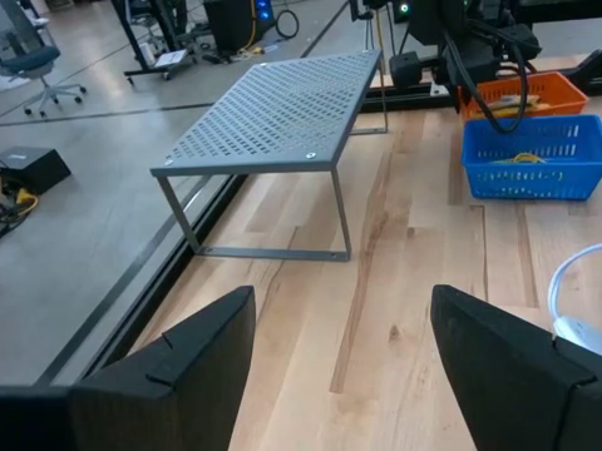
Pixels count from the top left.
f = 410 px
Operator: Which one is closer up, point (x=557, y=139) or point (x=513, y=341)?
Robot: point (x=513, y=341)
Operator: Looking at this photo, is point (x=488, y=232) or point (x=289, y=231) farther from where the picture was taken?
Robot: point (x=289, y=231)
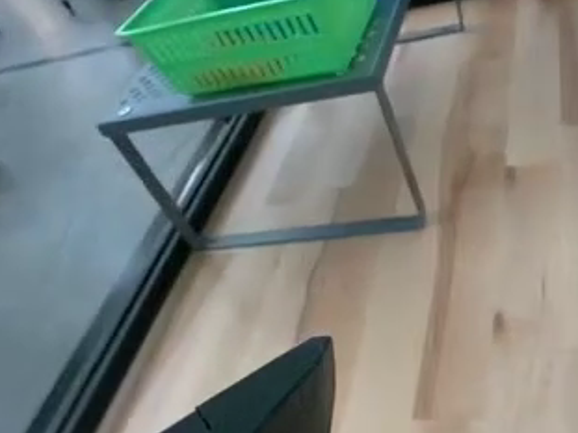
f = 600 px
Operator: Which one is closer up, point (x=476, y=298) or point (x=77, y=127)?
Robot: point (x=476, y=298)
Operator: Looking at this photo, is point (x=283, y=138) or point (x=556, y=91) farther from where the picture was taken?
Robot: point (x=283, y=138)
